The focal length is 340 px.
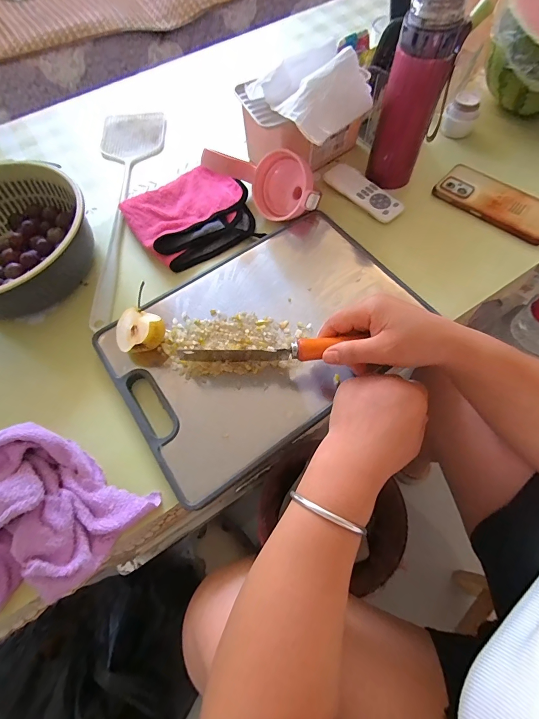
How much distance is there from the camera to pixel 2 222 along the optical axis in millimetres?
508

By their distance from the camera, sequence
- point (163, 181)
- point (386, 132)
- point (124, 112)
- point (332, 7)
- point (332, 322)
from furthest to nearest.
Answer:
point (332, 7) > point (124, 112) > point (163, 181) > point (386, 132) > point (332, 322)

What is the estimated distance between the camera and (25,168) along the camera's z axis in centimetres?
45.9

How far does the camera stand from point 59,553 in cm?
31.2

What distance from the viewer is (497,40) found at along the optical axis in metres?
0.495

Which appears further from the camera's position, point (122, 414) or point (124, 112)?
point (124, 112)

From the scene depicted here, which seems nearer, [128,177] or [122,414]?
[122,414]

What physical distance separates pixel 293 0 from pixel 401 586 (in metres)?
1.759

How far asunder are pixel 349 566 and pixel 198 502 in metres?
0.147

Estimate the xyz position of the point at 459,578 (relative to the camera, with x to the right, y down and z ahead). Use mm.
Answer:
(383, 441, 686)

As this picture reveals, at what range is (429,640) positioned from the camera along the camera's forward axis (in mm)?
376

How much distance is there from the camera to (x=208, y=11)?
992mm

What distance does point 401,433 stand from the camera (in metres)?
0.280

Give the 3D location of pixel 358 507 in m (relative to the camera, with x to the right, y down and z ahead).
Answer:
(0.068, 0.114, 0.262)

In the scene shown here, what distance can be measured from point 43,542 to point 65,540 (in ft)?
0.074

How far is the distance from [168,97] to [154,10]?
25.24 inches

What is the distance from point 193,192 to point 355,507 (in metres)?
0.479

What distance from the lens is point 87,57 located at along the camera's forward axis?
933 mm

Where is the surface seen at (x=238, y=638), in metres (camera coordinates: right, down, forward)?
(-0.022, 0.195, 0.238)

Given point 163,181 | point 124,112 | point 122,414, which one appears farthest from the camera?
point 124,112

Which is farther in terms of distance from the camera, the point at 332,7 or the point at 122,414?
the point at 332,7

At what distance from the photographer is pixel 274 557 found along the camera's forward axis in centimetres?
25.7
